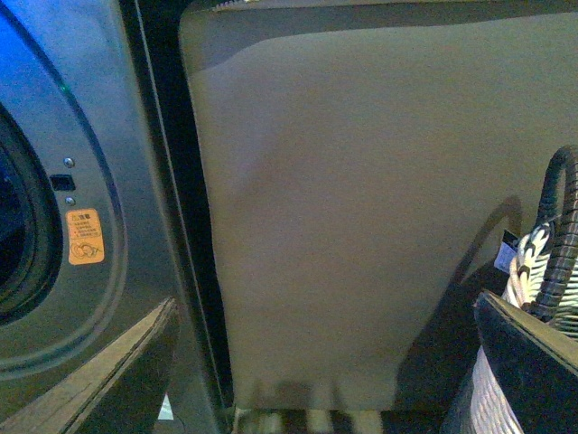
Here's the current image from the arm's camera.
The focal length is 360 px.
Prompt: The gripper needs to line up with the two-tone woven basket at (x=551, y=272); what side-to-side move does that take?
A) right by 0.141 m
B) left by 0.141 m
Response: A

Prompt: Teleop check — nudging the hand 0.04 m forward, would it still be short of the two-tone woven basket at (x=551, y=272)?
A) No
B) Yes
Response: B

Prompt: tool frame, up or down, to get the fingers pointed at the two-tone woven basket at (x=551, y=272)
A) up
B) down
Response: B

